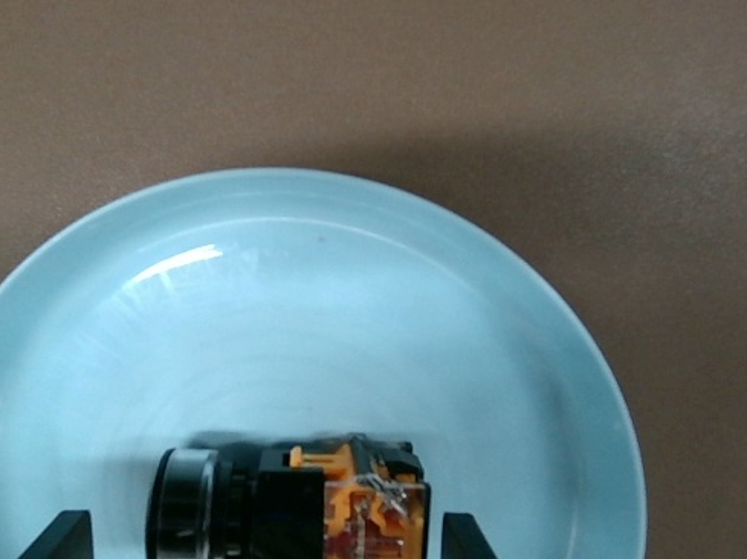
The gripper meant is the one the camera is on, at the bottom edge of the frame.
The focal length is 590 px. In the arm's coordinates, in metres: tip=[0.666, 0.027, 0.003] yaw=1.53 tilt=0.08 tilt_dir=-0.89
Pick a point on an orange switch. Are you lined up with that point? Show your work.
Orange switch: pixel (297, 529)
Going straight down, the gripper lands at: (267, 545)
Gap right in the picture: about 0.010 m
Gap up in the picture: about 0.016 m
Picture right, in the arm's axes = (cos(yaw), sin(yaw)) = (cos(1.53), sin(1.53)) = (0.041, 0.999)
Picture up, in the arm's axes = (-sin(yaw), cos(yaw)) = (-0.999, 0.041)
Move = gap right * picture right + gap up * picture up = 0.010 * (0.041, 0.999) + 0.016 * (-0.999, 0.041) = (-0.016, 0.011) m
New position = tip + move = (0.666, 0.027) + (-0.016, 0.011) = (0.650, 0.038) m
Length of the move = sqrt((-0.016)^2 + 0.011^2) = 0.019 m
Lined up (within 0.02 m)? 0.019 < 0.02, so yes
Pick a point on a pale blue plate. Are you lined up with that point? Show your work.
Pale blue plate: pixel (23, 391)
Going straight down, the gripper lands at: (267, 545)
Gap right in the picture: about -0.063 m
Gap up in the picture: about 0.044 m
Picture right, in the arm's axes = (cos(yaw), sin(yaw)) = (cos(1.53), sin(1.53)) = (0.041, 0.999)
Picture up, in the arm's axes = (-sin(yaw), cos(yaw)) = (-0.999, 0.041)
Move = gap right * picture right + gap up * picture up = -0.063 * (0.041, 0.999) + 0.044 * (-0.999, 0.041) = (-0.047, -0.061) m
New position = tip + move = (0.666, 0.027) + (-0.047, -0.061) = (0.619, -0.034) m
Length of the move = sqrt((-0.047)^2 + (-0.061)^2) = 0.077 m
Lined up (within 0.02 m)? 0.077 >= 0.02, so no
